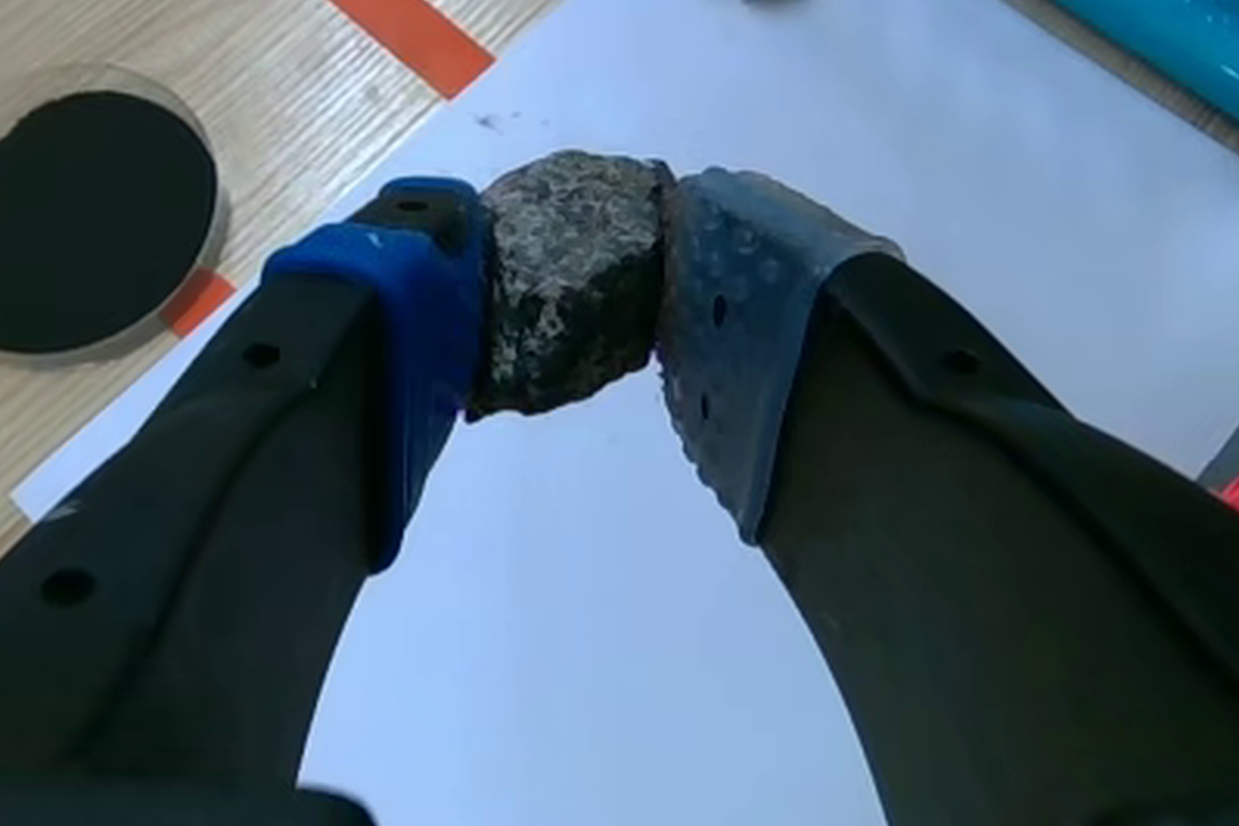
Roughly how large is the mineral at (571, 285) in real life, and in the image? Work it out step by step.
Real size ~ 3.0 cm
Edge pixels: (565, 404), (579, 150)
Size in pixels = sqrt((579 - 565)**2 + (404 - 150)**2) = 254 px
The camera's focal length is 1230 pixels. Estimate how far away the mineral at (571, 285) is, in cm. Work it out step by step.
Depth = focal length * real size / size in pixels = 1230 * 3.0 / 254 = 14.5 cm
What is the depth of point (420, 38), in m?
0.357
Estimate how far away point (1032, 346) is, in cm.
30.9
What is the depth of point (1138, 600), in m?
0.075
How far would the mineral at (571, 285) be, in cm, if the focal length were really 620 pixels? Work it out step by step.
Depth = focal length * real size / size in pixels = 620 * 3.0 / 254 = 7.3 cm
